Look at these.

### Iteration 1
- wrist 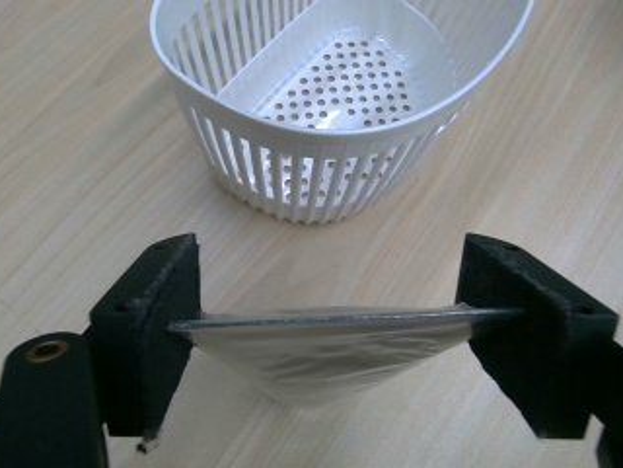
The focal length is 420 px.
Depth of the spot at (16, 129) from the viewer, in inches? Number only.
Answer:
9.5

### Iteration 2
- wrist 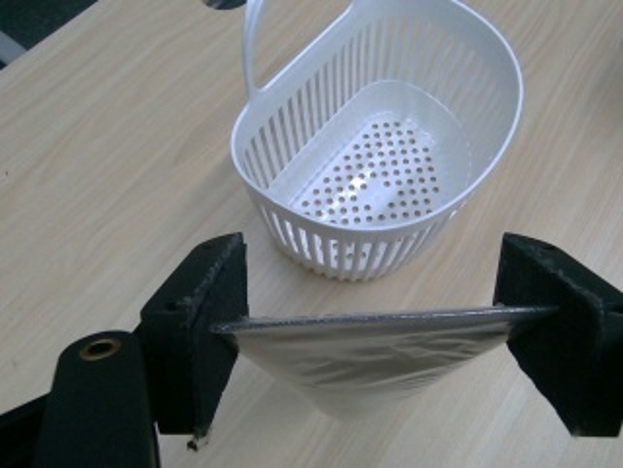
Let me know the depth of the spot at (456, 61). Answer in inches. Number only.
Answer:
10.1
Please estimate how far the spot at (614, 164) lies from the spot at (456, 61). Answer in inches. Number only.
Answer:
6.1
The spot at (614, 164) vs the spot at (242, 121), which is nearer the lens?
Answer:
spot at (242, 121)
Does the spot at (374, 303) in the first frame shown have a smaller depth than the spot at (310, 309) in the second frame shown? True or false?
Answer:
true
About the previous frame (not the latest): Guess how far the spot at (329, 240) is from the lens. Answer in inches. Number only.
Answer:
9.1
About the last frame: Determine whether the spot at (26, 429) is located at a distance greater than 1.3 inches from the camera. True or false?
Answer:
true
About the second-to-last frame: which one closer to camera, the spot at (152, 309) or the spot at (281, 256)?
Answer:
spot at (152, 309)
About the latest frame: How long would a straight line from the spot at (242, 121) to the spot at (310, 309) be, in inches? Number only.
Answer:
4.9
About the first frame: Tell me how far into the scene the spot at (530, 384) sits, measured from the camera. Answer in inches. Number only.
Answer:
3.0
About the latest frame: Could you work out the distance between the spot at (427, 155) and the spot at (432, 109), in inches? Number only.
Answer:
1.3
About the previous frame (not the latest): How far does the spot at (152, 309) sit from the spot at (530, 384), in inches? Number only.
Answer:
2.7
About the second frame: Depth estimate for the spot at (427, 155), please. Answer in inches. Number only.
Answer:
12.1
